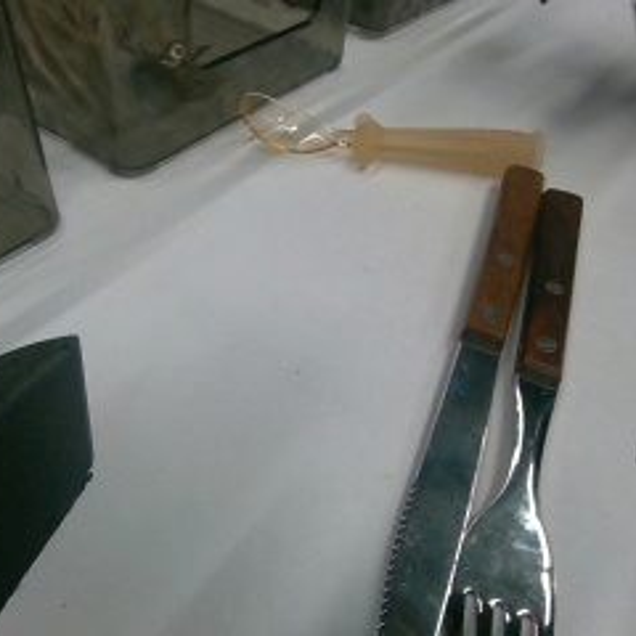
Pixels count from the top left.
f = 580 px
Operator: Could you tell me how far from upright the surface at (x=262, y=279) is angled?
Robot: 90 deg
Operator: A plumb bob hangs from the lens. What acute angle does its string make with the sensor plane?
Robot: 48 deg
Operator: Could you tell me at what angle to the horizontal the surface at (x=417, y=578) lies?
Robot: 1 deg
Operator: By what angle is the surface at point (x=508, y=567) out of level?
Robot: 7 deg
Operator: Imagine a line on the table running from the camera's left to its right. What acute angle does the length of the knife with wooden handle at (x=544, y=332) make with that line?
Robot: 70 deg
